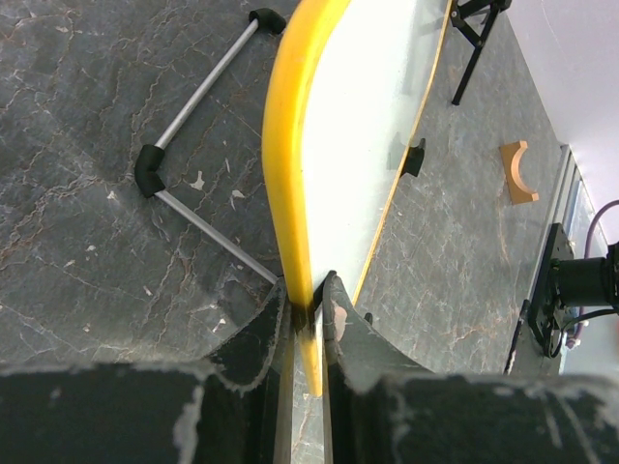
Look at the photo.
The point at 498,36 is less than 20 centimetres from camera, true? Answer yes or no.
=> No
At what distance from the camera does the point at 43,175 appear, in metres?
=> ~0.176 metres
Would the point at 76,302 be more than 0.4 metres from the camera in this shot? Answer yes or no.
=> No
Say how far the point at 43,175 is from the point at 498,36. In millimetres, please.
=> ~607 millimetres
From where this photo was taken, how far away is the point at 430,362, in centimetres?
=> ~34.7 centimetres
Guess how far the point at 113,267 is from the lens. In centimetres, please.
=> ~18.9 centimetres
